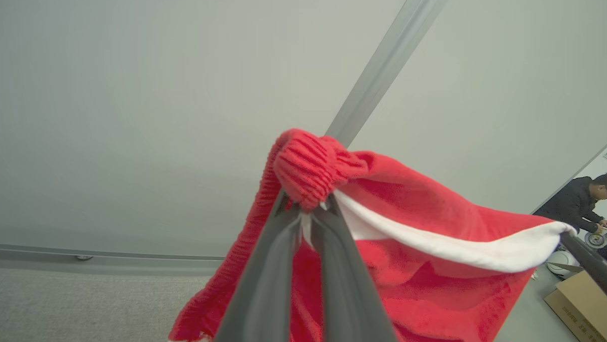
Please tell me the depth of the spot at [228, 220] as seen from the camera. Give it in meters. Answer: 0.606m
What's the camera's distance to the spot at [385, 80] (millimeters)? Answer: 491mm
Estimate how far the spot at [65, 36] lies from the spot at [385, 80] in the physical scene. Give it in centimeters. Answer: 53.2cm
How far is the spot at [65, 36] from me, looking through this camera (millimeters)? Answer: 315mm
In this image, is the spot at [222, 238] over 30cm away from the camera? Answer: yep
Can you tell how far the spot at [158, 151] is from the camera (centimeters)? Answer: 45.4cm
